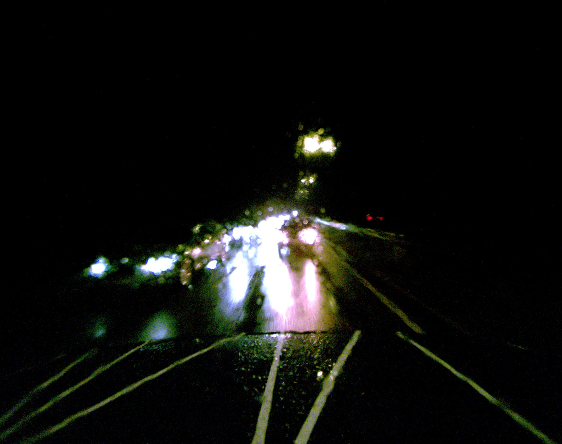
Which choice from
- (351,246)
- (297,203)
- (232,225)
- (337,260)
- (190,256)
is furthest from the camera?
(232,225)

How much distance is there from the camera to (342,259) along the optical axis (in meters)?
8.01

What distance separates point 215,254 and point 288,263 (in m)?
2.77

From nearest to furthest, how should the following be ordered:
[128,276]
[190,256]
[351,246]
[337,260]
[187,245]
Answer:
[128,276]
[190,256]
[187,245]
[337,260]
[351,246]

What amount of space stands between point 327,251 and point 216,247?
191 inches

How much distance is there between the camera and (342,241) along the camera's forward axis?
40.9 feet

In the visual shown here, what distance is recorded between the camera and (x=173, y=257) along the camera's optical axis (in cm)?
500

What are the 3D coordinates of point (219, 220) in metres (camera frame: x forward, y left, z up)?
(43.70, 11.97, 0.33)

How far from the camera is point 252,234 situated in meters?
15.3

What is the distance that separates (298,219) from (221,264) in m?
3.47

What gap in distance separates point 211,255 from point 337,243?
7.31m

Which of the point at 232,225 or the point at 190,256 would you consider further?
the point at 232,225

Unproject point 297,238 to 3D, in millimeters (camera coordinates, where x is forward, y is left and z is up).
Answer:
(9261, -668, -695)

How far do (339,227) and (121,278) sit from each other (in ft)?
44.9

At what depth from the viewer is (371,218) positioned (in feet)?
96.2

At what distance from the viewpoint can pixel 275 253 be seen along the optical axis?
907 centimetres

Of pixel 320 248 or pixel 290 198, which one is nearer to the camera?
pixel 290 198

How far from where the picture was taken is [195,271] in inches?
223

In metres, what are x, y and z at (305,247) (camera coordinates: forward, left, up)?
(9.17, -0.99, -1.05)

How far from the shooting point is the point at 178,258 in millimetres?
5030

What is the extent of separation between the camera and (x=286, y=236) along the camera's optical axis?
29.7 feet

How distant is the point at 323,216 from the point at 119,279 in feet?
84.5

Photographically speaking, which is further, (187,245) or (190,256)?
(187,245)
